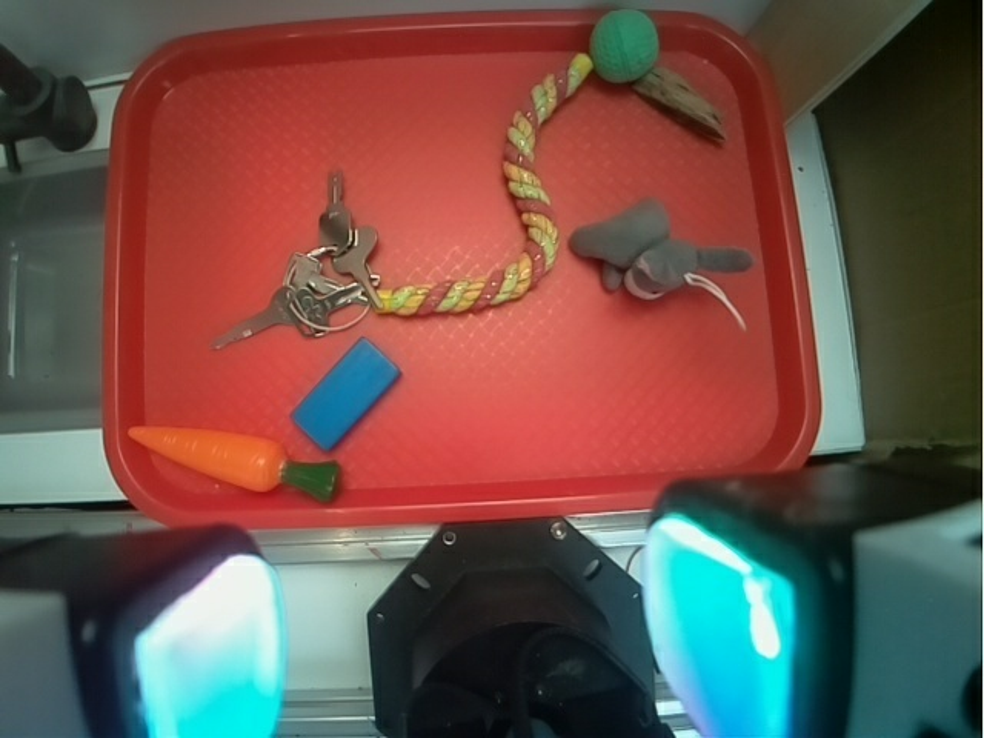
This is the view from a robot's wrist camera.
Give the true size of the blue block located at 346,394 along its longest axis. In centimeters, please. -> 5.9 centimeters or so.
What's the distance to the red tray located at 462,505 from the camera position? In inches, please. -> 10.2 inches from the camera.
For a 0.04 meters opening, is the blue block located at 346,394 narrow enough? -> yes
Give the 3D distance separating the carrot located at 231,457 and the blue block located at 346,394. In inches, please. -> It comes to 2.7 inches.
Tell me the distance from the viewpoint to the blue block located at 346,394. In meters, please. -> Estimated at 0.271 meters.
